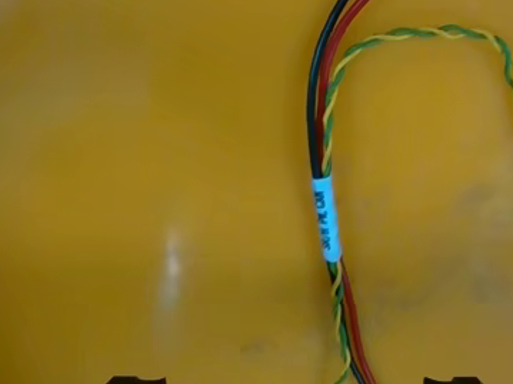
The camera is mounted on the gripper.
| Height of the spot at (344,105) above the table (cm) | 0 |
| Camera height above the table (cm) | 12 |
